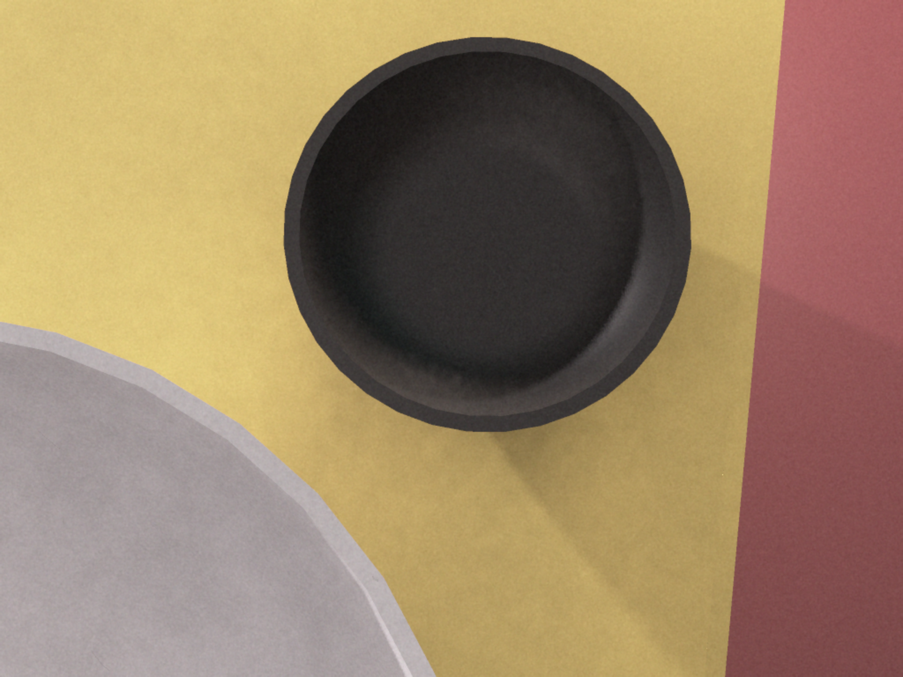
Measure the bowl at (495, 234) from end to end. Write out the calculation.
Actual size ~ 7.7 cm
Edges: (284, 234), (690, 234)
Apparent size = 690 - 284 = 406 px
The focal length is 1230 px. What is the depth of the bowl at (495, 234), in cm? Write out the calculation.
Depth = focal length * actual size / apparent size = 1230 * 7.7 / 406 = 23.3 cm
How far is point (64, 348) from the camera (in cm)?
18.5
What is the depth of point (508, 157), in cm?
25.4
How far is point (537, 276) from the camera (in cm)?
25.0
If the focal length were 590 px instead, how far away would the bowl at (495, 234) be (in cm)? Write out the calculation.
Depth = focal length * actual size / apparent size = 590 * 7.7 / 406 = 11.2 cm
